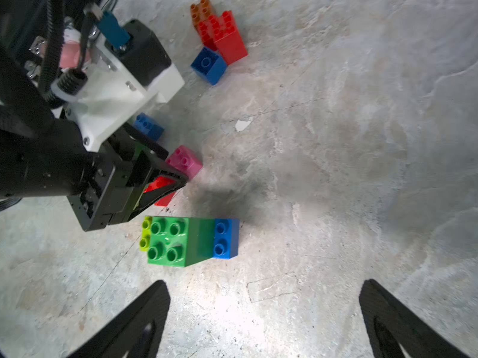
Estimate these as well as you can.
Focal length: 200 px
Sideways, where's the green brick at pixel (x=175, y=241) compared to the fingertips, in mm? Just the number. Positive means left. +63
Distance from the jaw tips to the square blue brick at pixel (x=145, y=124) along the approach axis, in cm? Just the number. 21.1
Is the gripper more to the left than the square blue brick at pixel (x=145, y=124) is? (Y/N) N.
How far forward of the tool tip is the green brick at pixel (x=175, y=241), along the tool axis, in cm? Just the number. 4.9
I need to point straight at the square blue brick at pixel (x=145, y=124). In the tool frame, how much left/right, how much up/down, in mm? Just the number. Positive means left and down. (+157, -25)
